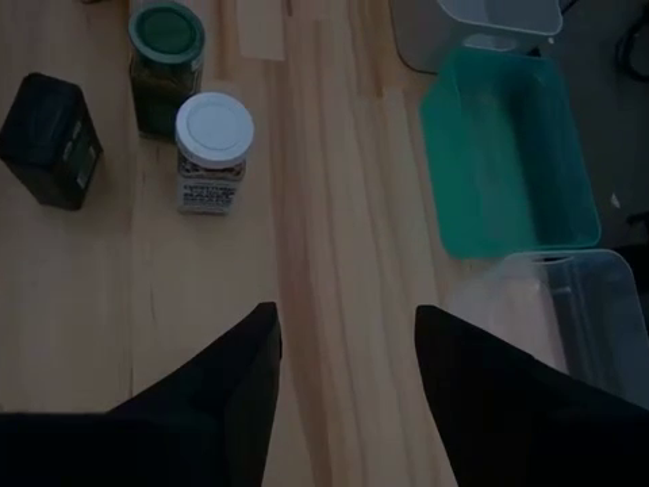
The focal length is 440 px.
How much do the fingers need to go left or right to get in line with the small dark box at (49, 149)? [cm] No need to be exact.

About 16 cm to the left, I think.

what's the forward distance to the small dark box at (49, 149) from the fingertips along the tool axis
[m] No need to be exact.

Roughly 0.16 m.

